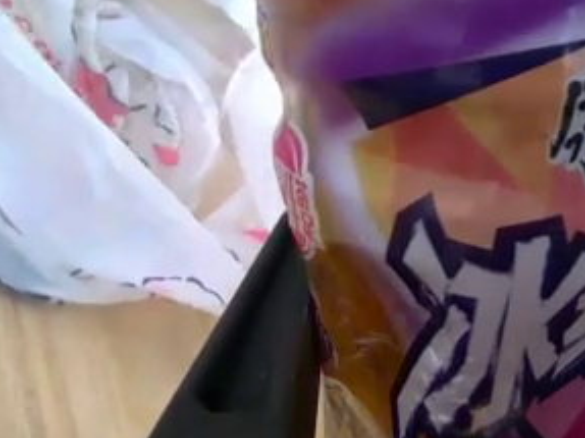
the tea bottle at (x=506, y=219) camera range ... 7 centimeters
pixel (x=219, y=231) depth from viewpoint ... 34 centimeters
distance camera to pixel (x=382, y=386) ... 9 centimeters
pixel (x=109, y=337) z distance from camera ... 28 centimeters
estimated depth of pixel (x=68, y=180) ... 24 centimeters
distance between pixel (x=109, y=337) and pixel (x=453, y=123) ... 24 centimeters
